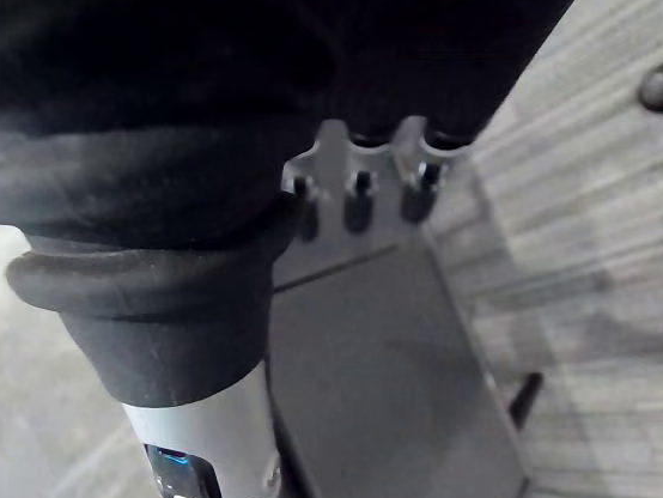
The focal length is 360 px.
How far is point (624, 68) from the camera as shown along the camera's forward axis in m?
0.49

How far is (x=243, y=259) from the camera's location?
63 mm

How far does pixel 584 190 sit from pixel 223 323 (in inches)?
25.35

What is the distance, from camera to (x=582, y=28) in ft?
1.68

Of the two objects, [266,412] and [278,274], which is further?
[278,274]

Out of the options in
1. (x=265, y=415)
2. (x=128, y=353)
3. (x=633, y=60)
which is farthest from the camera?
(x=633, y=60)

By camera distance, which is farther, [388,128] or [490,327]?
[490,327]

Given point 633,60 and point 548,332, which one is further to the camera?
point 548,332

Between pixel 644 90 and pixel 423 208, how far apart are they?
50.0 centimetres

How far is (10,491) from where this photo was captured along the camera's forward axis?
1.400 ft

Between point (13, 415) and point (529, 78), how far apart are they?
2.840ft

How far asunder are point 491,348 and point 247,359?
29.52 inches

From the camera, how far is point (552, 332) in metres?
0.64

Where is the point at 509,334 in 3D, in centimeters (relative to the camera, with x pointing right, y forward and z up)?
(34.3, 68.6, -16.6)

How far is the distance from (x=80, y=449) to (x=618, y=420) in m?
0.84

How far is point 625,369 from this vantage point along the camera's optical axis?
576 mm

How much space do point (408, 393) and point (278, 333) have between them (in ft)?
0.62

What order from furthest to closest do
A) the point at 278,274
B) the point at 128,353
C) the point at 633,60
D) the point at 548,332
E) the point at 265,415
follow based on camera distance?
1. the point at 548,332
2. the point at 633,60
3. the point at 278,274
4. the point at 265,415
5. the point at 128,353

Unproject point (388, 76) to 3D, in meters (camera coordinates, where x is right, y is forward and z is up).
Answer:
(0.011, 0.073, 0.034)

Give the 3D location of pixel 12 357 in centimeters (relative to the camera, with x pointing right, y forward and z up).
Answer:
(-42.0, 46.1, -14.3)

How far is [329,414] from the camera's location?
346mm

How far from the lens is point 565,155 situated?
0.56m

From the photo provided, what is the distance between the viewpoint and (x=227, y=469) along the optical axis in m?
0.08
